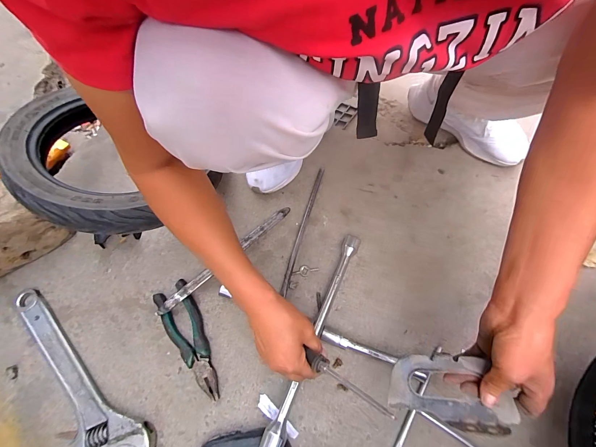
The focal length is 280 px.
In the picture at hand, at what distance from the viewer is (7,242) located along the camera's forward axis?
0.451 m

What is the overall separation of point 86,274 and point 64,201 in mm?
167

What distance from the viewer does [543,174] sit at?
0.277 metres

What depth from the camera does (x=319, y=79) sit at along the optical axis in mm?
233

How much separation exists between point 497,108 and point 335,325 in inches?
19.10

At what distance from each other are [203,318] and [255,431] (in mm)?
183

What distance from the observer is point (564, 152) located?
26.0 cm

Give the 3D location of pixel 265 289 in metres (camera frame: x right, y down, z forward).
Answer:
(-0.041, 0.084, 0.355)

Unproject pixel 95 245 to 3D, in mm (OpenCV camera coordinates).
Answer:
(-373, 41, 518)

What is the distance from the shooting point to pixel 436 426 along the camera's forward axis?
16.23 inches

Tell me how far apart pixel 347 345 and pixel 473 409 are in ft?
0.559

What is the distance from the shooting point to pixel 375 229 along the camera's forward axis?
1.759 ft

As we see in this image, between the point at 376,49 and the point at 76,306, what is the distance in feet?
1.898

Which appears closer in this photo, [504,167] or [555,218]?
[555,218]

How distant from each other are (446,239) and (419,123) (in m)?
0.279

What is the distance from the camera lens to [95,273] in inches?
19.79

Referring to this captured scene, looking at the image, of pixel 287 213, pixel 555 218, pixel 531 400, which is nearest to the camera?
pixel 555 218

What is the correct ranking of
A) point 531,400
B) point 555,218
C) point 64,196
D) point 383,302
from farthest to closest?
point 383,302 → point 64,196 → point 531,400 → point 555,218

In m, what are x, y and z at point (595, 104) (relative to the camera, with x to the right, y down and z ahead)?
(0.256, -0.102, 0.241)

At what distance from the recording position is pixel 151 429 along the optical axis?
1.339 ft

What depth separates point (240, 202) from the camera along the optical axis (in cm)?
56.6

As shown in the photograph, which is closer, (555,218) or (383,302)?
(555,218)

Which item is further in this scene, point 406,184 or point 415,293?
point 406,184
